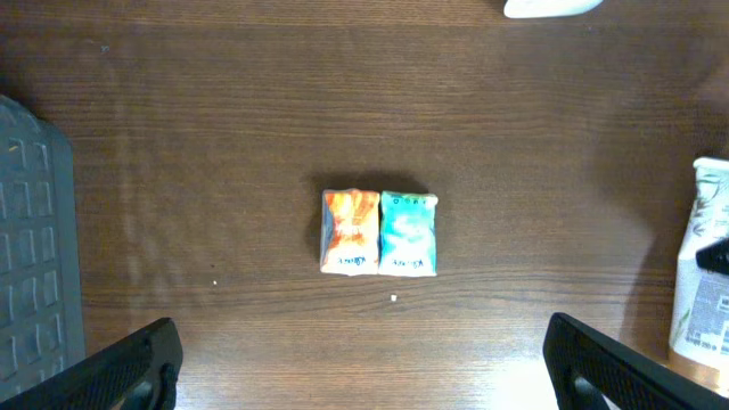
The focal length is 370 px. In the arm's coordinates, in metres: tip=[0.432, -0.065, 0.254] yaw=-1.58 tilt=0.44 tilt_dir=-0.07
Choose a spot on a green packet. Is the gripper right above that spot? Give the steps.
Green packet: at (408, 208)
Spot straight below the gripper: (356, 238)
Offset right in the image ≈ 0.045 m
Offset up in the image ≈ 0.026 m
Image right, in the arm's axes = (cos(yaw), sin(yaw)) = (cos(-1.58), sin(-1.58)) = (-0.009, -1.000)
Image up, in the arm's axes = (-sin(yaw), cos(yaw)) = (1.000, -0.009)
Move = offset right × image right + offset up × image up = 0.045 × (-0.009, -1.000) + 0.026 × (1.000, -0.009) = (0.026, -0.045) m
New position = tip + move = (0.432, -0.065) + (0.026, -0.045) = (0.458, -0.110) m
Distance to move = √(0.026² + (-0.045)²) = 0.052 m
Lined up (within 0.02 m)? 0.052 ≥ 0.02, so no
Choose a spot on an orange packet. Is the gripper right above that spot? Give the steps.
Orange packet: at (350, 218)
Spot straight below the gripper: (356, 238)
Offset right in the image ≈ -0.006 m
Offset up in the image ≈ 0.018 m
Image right, in the arm's axes = (cos(yaw), sin(yaw)) = (cos(-1.58), sin(-1.58)) = (-0.009, -1.000)
Image up, in the arm's axes = (-sin(yaw), cos(yaw)) = (1.000, -0.009)
Move = offset right × image right + offset up × image up = -0.006 × (-0.009, -1.000) + 0.018 × (1.000, -0.009) = (0.018, 0.006) m
New position = tip + move = (0.432, -0.065) + (0.018, 0.006) = (0.450, -0.059) m
Distance to move = √(0.018² + 0.006²) = 0.019 m
Lined up (within 0.02 m)? 0.019 < 0.02, so yes
